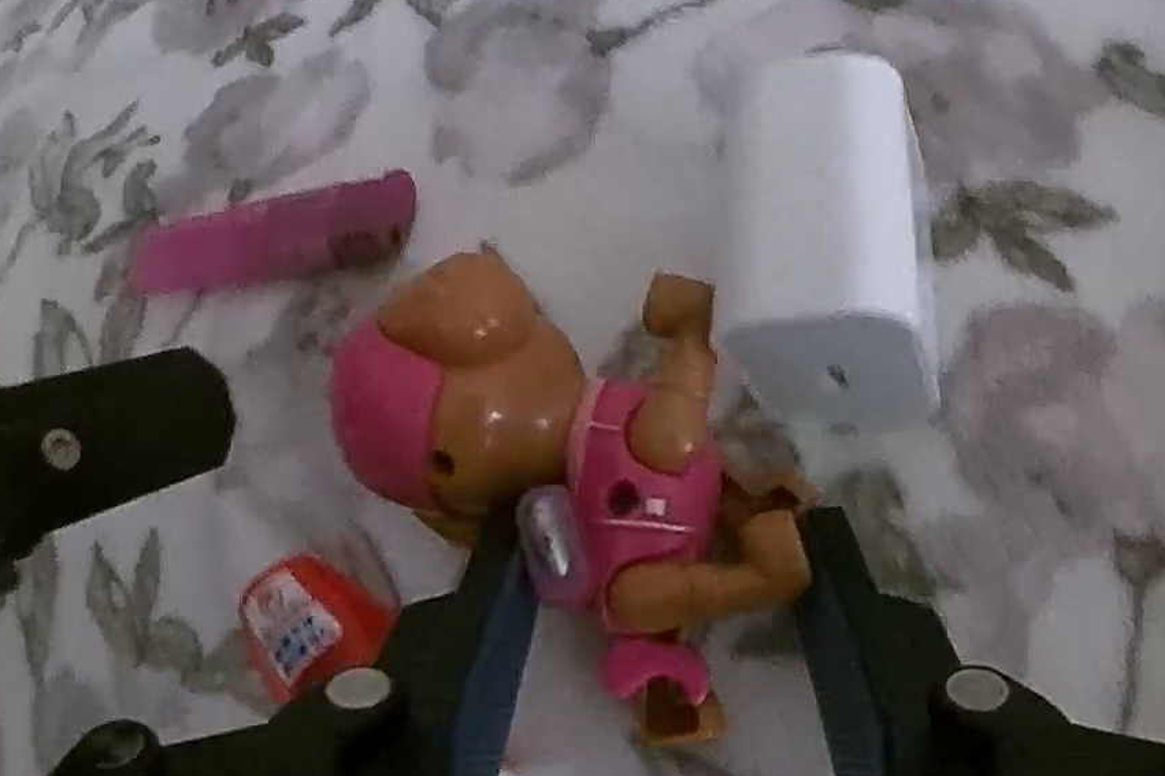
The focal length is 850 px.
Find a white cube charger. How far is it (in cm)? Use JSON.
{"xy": [827, 312], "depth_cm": 10.0}
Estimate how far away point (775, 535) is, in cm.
10.4
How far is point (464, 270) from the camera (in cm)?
11.4
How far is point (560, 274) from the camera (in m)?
0.160
